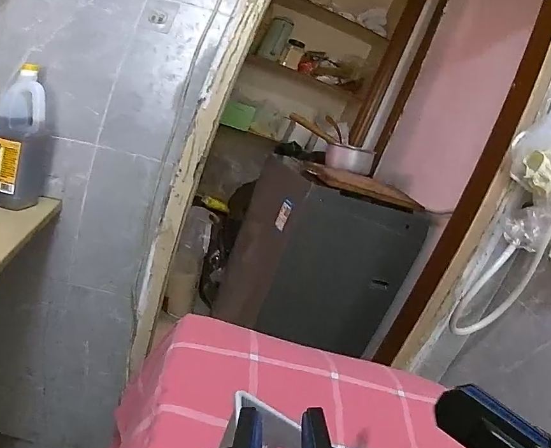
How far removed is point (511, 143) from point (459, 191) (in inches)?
16.42

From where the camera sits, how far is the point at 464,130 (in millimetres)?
1334

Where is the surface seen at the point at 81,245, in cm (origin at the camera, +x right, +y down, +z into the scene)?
(-38.8, 2.7, 72.5)

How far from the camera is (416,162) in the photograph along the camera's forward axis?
1.589m

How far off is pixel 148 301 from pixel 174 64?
49.0 cm

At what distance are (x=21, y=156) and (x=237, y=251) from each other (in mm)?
1144

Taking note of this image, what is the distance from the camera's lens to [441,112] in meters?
1.505

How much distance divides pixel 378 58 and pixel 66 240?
183.8cm

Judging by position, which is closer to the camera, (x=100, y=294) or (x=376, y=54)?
(x=100, y=294)

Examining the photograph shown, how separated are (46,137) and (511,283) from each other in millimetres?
1059

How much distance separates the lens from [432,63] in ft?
5.489

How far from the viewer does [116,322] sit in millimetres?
800

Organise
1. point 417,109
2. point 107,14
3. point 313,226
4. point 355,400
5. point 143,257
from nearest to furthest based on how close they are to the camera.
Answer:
point 355,400 → point 107,14 → point 143,257 → point 313,226 → point 417,109

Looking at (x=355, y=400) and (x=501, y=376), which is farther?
(x=501, y=376)

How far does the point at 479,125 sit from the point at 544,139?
50.2cm

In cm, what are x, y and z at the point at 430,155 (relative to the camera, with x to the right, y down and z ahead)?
(61.7, -30.1, 150.2)

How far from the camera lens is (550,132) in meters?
0.772

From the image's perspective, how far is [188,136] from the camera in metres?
0.713

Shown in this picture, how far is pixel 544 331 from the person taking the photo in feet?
2.454

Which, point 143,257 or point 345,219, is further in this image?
point 345,219

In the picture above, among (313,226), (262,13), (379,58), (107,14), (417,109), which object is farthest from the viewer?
(379,58)

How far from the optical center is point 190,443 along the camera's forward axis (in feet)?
0.996

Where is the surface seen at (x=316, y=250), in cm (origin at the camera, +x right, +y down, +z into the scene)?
(12.9, 8.4, 124.4)
